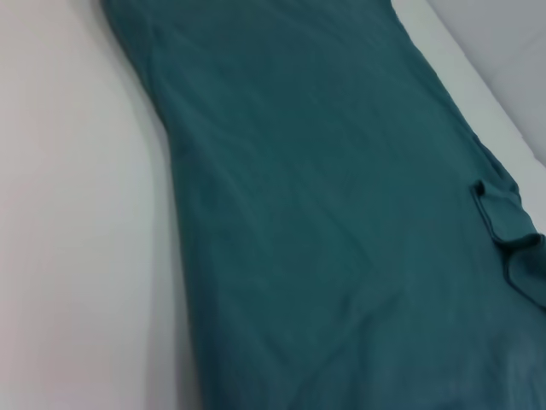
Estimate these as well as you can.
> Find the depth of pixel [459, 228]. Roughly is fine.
18 inches
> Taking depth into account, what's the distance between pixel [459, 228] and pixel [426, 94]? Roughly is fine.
10 inches
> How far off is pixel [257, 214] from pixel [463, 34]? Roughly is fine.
38 inches
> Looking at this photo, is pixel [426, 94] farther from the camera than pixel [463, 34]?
Nope
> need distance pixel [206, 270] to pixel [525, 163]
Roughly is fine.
29 inches
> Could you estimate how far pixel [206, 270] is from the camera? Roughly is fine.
9 inches
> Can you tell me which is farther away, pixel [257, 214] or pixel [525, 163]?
Pixel [525, 163]
